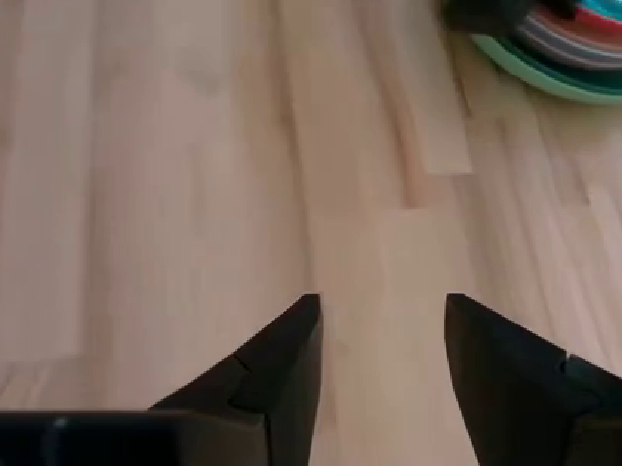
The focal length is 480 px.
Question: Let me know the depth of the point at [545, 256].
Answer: 341 mm

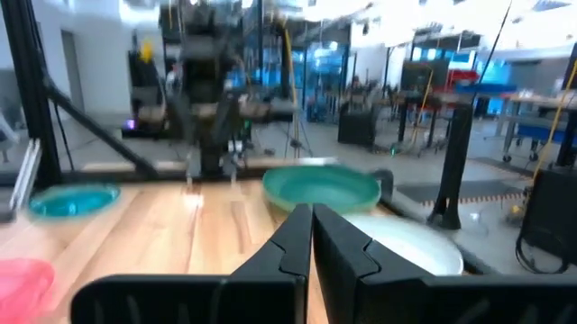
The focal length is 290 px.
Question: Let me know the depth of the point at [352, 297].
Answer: 64 mm

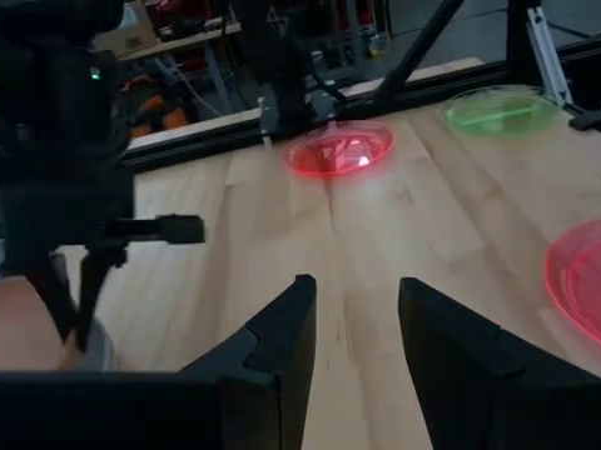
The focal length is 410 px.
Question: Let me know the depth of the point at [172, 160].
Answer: 694 mm

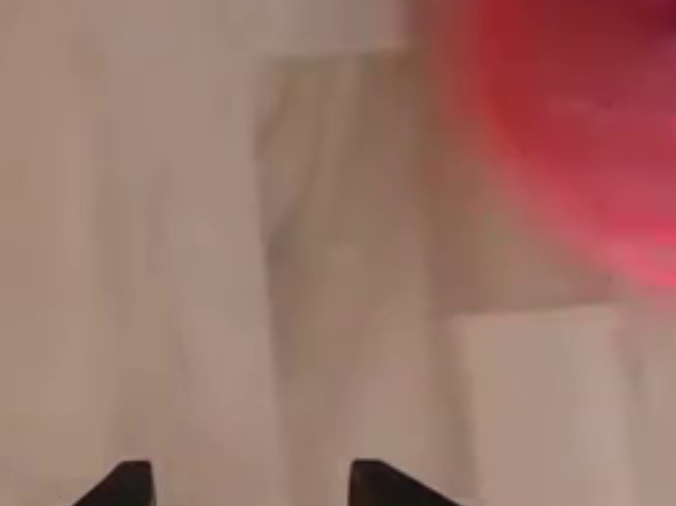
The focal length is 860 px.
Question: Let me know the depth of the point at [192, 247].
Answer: 229 mm

